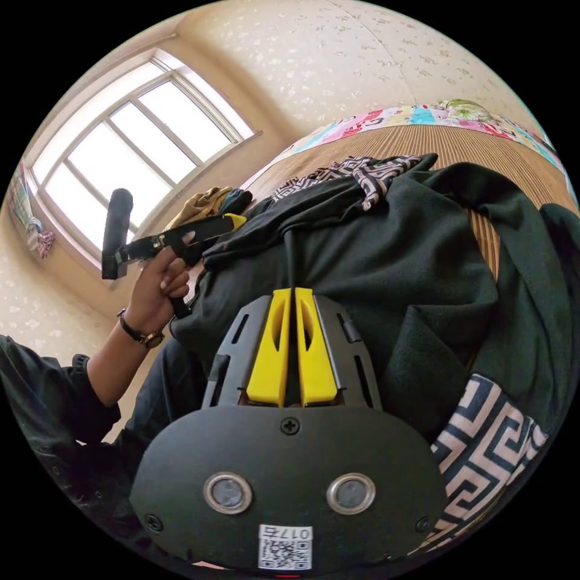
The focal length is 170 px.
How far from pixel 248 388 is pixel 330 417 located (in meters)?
0.034

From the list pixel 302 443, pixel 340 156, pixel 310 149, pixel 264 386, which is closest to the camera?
pixel 302 443

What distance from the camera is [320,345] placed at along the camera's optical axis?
0.258ft

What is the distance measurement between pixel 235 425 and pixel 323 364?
0.142ft

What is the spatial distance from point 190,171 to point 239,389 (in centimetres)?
160.6

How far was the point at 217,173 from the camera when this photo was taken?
110.1cm

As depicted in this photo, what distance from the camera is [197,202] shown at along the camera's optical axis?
0.384 m

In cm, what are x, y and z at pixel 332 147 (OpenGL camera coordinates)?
(14.6, 52.1, -44.9)

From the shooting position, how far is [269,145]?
1192 millimetres

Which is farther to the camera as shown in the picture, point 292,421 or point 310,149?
point 310,149

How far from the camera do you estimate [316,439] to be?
40 mm

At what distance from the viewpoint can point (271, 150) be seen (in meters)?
1.218

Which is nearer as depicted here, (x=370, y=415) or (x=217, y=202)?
(x=370, y=415)

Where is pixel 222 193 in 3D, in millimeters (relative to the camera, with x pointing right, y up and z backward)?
(-229, 346, -484)

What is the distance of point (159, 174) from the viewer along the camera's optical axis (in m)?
0.881

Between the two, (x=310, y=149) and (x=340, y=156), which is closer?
(x=340, y=156)

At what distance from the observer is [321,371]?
6.8 cm

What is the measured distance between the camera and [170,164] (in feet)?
2.993

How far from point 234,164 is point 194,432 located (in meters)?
1.659

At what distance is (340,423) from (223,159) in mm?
1676

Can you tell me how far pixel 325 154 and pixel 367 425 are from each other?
2.113ft

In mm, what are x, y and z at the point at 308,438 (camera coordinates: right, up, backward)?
(5, -43, -41)

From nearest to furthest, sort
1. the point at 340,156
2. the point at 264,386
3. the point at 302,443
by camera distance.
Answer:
the point at 302,443 → the point at 264,386 → the point at 340,156
